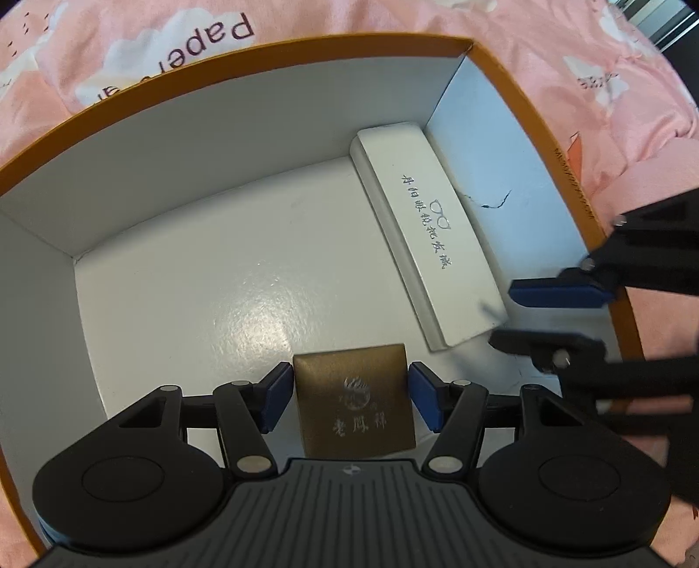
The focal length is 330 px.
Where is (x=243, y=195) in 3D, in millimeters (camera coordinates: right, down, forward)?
(-74, -66, 211)

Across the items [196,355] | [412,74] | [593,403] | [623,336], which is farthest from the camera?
[196,355]

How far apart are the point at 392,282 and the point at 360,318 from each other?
1.32 inches

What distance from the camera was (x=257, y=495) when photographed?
0.161 feet

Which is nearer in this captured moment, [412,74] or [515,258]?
[412,74]

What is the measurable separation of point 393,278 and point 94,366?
0.727 ft

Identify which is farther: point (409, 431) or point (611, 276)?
point (409, 431)

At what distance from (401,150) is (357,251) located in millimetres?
78

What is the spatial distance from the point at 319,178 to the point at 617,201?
26.8 centimetres

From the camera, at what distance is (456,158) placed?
0.21 meters

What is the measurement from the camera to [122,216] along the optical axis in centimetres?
17.4

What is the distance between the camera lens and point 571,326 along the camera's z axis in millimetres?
156

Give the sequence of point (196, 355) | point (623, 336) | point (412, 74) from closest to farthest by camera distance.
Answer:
point (623, 336) → point (412, 74) → point (196, 355)

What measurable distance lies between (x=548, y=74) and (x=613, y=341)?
274mm

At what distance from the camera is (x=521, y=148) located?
0.15 metres

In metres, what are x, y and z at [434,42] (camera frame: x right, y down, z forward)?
(0.047, -0.140, 0.139)

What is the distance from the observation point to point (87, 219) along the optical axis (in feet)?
0.51

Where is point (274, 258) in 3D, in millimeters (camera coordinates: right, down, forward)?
(-50, -21, 208)

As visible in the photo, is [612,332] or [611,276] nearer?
[611,276]

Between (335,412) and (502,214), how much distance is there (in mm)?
155

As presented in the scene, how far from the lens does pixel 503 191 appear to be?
7.04 inches

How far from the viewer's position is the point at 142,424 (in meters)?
0.07

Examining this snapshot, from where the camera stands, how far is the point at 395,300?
8.53 inches
